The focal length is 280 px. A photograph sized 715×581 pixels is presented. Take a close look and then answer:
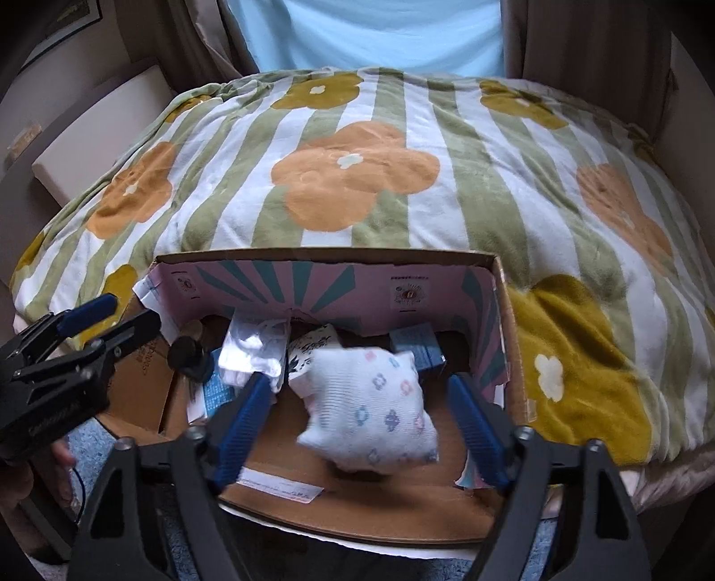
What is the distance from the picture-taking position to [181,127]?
485 millimetres

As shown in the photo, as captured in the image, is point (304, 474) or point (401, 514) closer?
point (401, 514)

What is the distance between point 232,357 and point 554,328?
1.015ft

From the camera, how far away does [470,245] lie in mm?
276

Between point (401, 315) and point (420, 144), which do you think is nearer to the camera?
point (401, 315)

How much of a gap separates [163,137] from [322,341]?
2.351 ft

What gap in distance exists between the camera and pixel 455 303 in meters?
0.203

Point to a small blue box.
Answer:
(416, 348)

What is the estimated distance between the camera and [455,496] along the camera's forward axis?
131mm

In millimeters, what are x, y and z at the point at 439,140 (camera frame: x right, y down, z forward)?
(143, -289, 402)

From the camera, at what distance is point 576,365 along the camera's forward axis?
0.205 meters

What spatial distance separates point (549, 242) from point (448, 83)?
623mm

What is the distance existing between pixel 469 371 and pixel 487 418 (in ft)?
0.486

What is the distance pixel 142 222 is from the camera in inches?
16.77

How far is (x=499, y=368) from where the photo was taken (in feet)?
0.450

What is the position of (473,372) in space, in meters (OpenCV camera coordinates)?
(0.091, 0.052, 0.200)

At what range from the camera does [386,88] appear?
54.3 cm

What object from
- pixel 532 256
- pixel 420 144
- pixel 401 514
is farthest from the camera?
pixel 420 144
